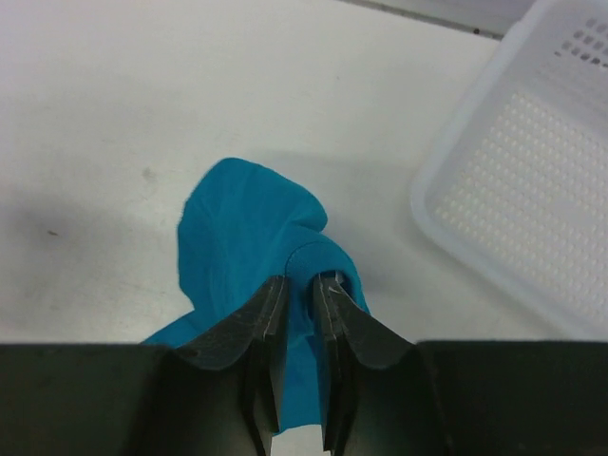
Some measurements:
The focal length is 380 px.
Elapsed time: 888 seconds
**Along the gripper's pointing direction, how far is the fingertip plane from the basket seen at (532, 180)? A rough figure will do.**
22 centimeters

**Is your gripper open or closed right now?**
Closed, or nearly so.

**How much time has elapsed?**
The elapsed time is 888 seconds.

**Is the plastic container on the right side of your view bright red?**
No, the plastic container on the right is white.

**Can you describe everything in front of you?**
A piece of blue-teal fabric is bunched up at the tips of my dark gripper, above a plain white surface. To the right is part of a white plastic basket with a textured bottom and small holes in its side.

